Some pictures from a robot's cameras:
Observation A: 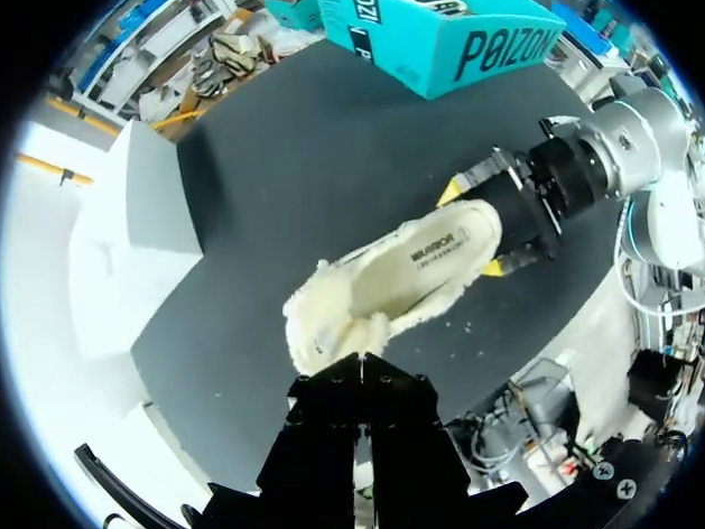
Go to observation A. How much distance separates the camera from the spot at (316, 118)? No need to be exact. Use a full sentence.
Seen from the camera, the spot at (316, 118) lies at a depth of 302 millimetres.
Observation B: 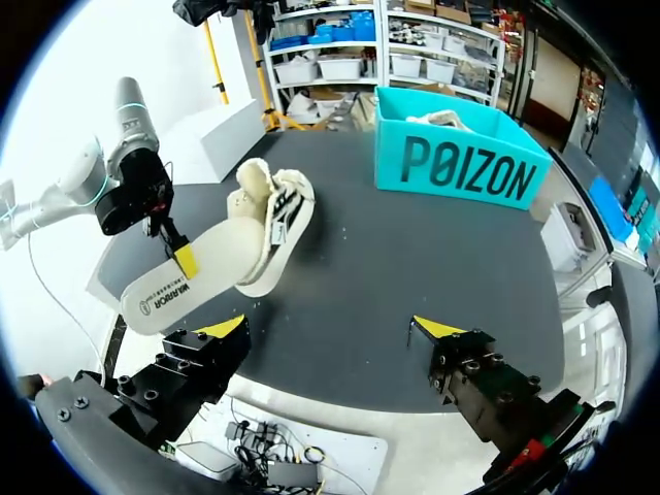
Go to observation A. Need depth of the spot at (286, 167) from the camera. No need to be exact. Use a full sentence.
The spot at (286, 167) lies at roughly 303 millimetres from the camera.
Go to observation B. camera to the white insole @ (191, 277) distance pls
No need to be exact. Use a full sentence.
Along the camera's viewing axis, the white insole @ (191, 277) is 223 millimetres out.
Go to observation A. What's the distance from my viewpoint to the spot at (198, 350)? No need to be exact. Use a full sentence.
The camera's distance to the spot at (198, 350) comes out to 306 millimetres.
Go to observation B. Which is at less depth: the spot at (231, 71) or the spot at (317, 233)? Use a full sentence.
In the depth comparison of the spot at (231, 71) and the spot at (317, 233), the closer one is the spot at (317, 233).
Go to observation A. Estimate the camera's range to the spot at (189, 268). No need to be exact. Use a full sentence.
The depth of the spot at (189, 268) is 310 millimetres.
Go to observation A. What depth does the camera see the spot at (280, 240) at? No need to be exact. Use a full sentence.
The estimated depth of the spot at (280, 240) from the camera is 296 millimetres.
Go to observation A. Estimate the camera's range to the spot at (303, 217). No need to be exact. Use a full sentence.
Along the camera's viewing axis, the spot at (303, 217) is 294 millimetres out.
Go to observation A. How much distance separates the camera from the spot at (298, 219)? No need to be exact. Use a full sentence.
The range from the camera to the spot at (298, 219) is 295 millimetres.
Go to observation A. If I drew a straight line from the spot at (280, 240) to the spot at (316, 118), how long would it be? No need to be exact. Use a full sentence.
From the spot at (280, 240) to the spot at (316, 118) it is 190 millimetres.
